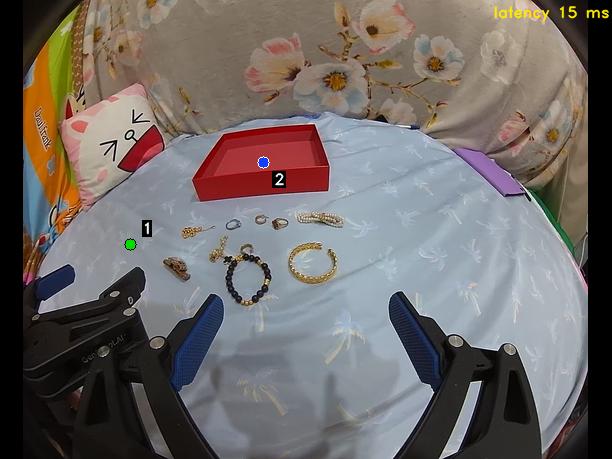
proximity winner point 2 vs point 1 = point 1
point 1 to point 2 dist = 32.5 centimetres
